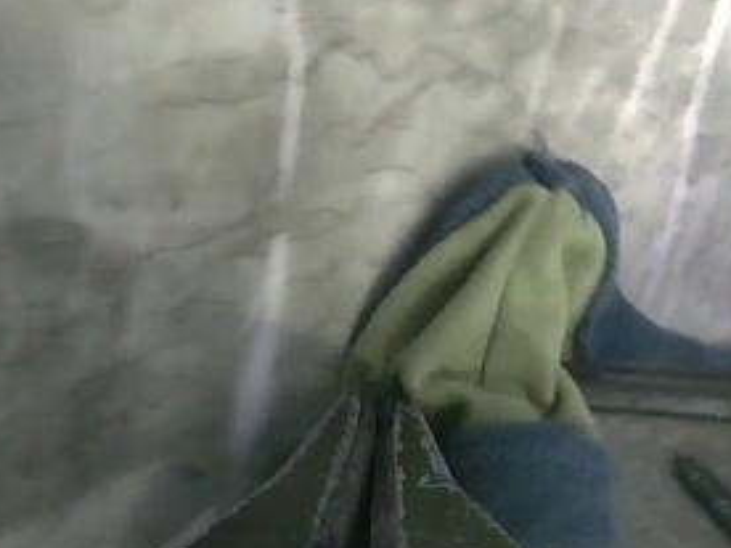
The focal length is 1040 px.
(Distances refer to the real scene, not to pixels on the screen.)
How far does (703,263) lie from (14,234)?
0.153m

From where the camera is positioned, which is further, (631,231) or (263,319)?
(631,231)

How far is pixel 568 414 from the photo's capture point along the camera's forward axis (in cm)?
14.3

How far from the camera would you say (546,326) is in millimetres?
148

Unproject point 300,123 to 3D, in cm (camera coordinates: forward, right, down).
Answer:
(13.2, -0.8, -1.9)

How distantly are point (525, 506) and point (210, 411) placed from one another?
4.4cm

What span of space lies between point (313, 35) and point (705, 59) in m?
0.093

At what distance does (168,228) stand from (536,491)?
0.192 ft

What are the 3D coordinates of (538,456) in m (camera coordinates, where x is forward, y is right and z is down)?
(0.138, 0.023, 0.025)

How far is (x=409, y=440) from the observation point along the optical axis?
120 millimetres

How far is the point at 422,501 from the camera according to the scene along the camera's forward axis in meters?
0.100

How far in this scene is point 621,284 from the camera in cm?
19.9

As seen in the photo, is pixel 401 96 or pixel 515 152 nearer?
pixel 401 96

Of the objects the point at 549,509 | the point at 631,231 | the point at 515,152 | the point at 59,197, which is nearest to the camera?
the point at 59,197

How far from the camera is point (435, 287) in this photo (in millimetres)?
151

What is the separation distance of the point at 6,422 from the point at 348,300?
50mm

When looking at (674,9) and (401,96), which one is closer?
(401,96)

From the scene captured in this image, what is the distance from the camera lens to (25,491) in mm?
125

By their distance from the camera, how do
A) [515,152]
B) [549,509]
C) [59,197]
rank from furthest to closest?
[515,152]
[549,509]
[59,197]

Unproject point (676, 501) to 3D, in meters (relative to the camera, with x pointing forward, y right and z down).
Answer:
(0.150, 0.046, 0.034)

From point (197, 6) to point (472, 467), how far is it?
0.067 m

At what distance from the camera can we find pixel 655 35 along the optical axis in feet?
0.578

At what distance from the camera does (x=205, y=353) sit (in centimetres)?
13.5
